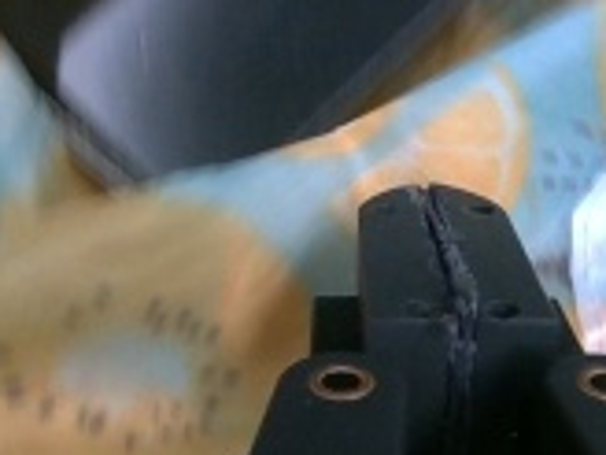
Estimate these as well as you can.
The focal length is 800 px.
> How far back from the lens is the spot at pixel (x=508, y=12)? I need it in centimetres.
The camera is 17.4 cm from the spot at pixel (x=508, y=12).
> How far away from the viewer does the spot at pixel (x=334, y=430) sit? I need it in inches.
Roughly 2.6 in from the viewpoint.
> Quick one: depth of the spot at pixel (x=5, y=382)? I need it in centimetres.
Estimated at 13.8 cm.
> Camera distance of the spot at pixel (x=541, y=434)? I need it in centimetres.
It's 7.3 cm away.
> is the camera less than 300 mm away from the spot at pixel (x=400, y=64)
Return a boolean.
True
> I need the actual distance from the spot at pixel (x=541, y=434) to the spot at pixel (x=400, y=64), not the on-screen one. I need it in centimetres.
10.0 cm or so.
